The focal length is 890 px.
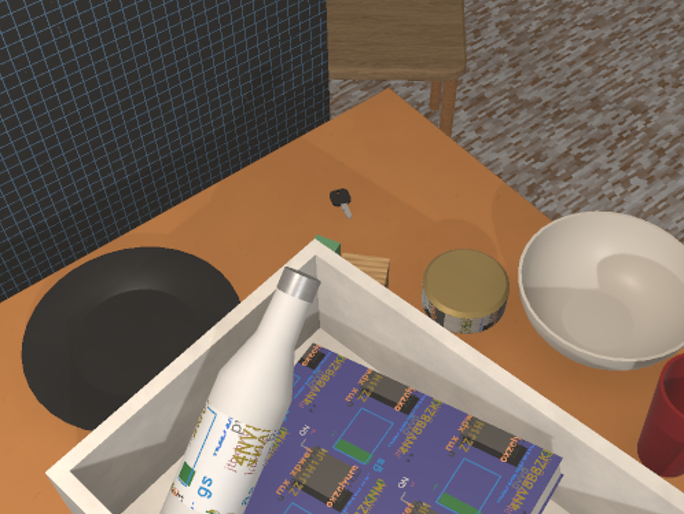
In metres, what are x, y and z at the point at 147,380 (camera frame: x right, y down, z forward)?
(-0.185, 0.117, 0.848)

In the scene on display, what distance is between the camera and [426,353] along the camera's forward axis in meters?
0.76

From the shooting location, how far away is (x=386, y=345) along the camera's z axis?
0.81 m

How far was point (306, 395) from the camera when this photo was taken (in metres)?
0.77

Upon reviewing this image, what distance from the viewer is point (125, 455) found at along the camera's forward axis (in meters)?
0.72

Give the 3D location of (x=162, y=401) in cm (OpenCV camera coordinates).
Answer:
(-14.5, 11.7, 72.0)

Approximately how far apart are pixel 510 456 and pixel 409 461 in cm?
7.8

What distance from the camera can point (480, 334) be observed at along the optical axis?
0.88 metres

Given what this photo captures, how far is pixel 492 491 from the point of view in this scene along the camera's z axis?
672mm

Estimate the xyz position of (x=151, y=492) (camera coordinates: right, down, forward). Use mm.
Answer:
(-167, 207, 779)

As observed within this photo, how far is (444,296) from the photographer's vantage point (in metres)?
0.87

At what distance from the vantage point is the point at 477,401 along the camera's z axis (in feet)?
2.47

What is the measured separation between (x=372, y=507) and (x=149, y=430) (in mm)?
194

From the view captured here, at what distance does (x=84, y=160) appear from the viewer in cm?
105.2

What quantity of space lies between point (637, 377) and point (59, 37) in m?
0.67
